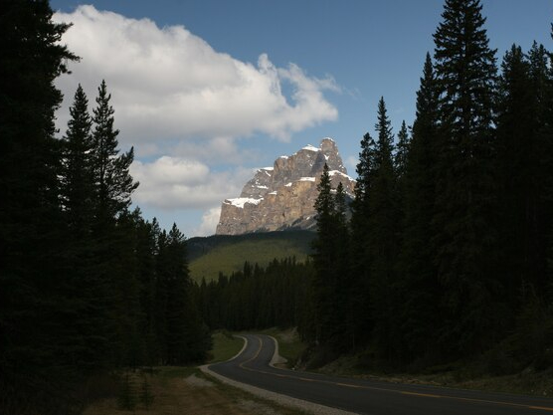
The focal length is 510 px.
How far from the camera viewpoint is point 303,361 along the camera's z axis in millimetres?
58189

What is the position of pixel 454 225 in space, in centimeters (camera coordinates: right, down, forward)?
(937, 95, 2686)

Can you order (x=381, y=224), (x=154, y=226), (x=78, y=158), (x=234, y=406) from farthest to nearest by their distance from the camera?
(x=154, y=226), (x=381, y=224), (x=78, y=158), (x=234, y=406)

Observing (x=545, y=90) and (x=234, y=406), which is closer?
(x=234, y=406)

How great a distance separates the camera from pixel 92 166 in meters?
30.1

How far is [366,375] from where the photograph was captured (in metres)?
34.3

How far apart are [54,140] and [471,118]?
72.2ft

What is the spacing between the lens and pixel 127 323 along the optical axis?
108ft

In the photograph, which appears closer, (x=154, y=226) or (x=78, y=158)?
(x=78, y=158)

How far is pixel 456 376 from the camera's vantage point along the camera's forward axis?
24.5 metres

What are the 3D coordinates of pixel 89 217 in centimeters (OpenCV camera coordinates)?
(-642, 34, 1720)

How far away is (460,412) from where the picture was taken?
11812 millimetres

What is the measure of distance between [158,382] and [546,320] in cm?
2303

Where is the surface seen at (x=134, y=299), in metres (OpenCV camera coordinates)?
(-11.09, 7.16, 39.34)

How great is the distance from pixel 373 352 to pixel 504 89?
2200 centimetres

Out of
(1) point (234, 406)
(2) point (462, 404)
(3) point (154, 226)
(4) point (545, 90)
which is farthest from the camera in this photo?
(3) point (154, 226)

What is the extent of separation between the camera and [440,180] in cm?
2859

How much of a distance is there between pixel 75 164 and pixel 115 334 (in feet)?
40.6

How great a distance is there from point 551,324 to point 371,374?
55.5 ft

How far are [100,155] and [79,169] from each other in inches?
616

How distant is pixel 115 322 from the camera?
83.3ft

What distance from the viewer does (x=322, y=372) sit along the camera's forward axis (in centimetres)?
4308

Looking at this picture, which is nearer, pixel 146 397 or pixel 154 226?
pixel 146 397
